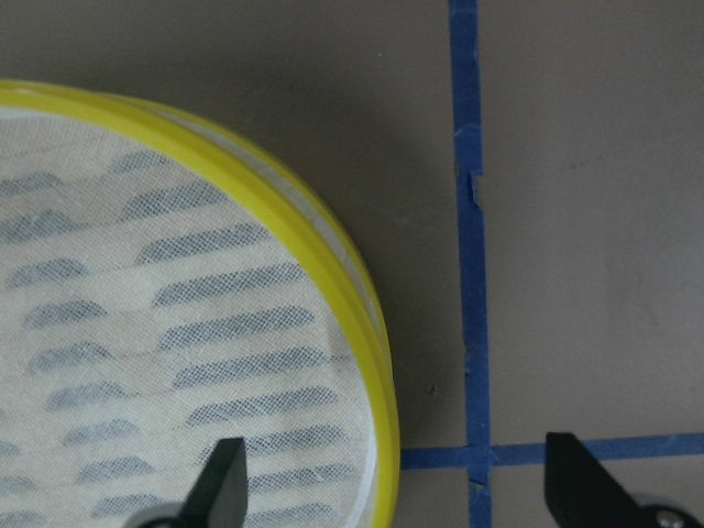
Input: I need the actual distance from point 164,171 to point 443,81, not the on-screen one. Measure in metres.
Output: Looks like 0.102 m.
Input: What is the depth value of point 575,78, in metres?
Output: The camera is 0.183 m from point 575,78.
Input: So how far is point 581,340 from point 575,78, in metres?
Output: They're about 0.100 m apart.
